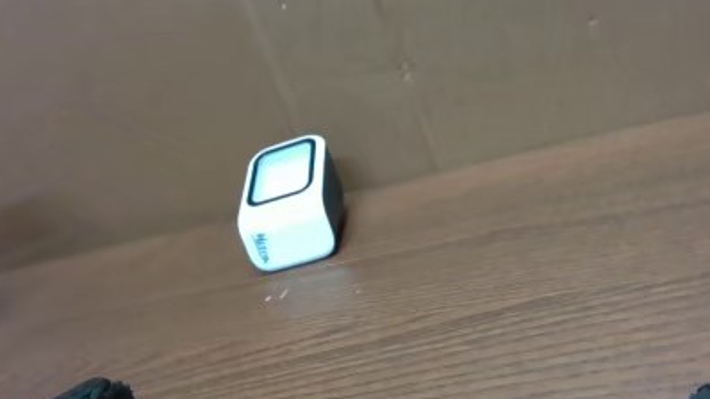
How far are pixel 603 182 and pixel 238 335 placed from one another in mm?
341

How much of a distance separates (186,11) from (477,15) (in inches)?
12.30

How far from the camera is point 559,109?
1.885ft

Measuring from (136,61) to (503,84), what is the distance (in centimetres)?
42.1

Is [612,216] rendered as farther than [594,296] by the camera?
Yes

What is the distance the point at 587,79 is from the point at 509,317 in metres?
0.291

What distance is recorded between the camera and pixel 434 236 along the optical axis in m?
0.522

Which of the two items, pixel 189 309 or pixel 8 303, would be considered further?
pixel 8 303

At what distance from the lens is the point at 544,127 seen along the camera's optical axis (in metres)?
0.588

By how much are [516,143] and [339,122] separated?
19.6 cm

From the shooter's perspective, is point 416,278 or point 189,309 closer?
point 416,278

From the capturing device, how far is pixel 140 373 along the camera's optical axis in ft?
1.668

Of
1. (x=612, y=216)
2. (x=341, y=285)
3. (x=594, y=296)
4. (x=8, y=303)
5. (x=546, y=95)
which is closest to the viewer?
(x=594, y=296)

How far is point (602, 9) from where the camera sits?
20.45 inches

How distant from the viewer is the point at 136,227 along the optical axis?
82.7 centimetres

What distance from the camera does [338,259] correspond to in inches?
21.64

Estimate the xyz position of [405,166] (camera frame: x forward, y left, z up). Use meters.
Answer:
(0.656, -0.059, 0.037)

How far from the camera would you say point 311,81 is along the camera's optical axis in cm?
64.0

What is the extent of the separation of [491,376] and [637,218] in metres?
0.182

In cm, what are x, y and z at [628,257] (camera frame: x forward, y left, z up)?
(38.8, -19.2, -4.1)

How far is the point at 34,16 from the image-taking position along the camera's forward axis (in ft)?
2.309

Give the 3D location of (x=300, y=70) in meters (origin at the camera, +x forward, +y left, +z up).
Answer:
(0.637, 0.057, 0.140)

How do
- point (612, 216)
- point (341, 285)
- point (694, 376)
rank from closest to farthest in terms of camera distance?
1. point (694, 376)
2. point (612, 216)
3. point (341, 285)
